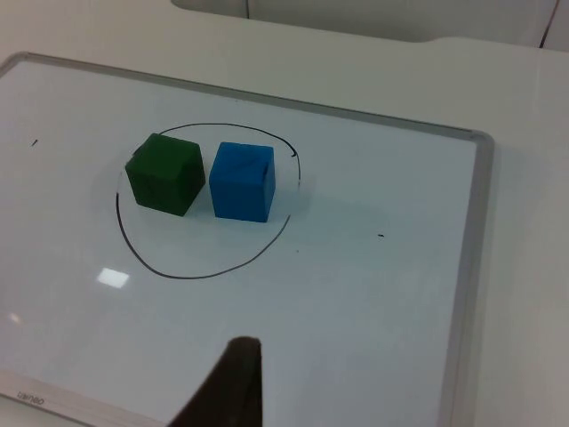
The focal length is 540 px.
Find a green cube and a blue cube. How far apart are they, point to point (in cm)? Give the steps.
Green cube: pixel (164, 169), depth ≈ 46.8 cm
Blue cube: pixel (242, 175), depth ≈ 46.0 cm
Gap across the image ≈ 6.7 cm
Depth gap = 46.8 - 46.0 = 0.8 cm
Total distance = √(gap across the image² + depth gap²) = √(6.7² + 0.8²) = 6.7 cm
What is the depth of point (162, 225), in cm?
49.2
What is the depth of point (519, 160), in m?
0.547
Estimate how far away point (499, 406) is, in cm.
38.0
